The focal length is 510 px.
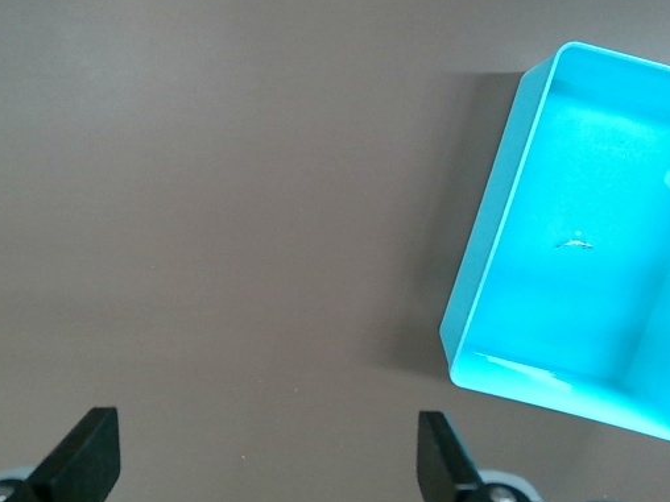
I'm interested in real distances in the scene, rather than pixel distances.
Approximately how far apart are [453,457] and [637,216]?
1.760 ft

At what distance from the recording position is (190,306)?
57.8cm

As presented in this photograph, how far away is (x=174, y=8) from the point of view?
0.51 m

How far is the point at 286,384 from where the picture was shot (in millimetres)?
601

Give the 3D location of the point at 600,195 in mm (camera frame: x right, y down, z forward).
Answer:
(283, -59, 557)

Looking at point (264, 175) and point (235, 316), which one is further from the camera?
point (235, 316)

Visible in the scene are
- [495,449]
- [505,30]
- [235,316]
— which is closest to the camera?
[505,30]

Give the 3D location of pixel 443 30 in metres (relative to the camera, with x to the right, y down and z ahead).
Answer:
(0.110, -0.224, 0.516)

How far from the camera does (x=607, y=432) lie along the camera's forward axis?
2.033 feet

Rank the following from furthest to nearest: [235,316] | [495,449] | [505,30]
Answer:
1. [495,449]
2. [235,316]
3. [505,30]

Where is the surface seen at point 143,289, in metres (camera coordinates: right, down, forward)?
(-0.220, 0.044, 0.572)

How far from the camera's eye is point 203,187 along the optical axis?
1.797 ft

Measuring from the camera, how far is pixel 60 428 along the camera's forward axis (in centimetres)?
61.1

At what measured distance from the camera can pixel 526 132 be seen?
1.497 feet

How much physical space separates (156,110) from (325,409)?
39.0 centimetres

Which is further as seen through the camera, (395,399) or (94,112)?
(395,399)

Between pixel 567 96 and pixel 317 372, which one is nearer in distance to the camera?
pixel 567 96

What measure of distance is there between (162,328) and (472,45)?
45.8 centimetres

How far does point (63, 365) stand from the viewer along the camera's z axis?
59.2cm

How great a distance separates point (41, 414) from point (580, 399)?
2.017ft

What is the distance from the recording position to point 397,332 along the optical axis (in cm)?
58.9

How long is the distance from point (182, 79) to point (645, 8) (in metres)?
0.47

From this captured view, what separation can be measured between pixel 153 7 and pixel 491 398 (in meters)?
0.57
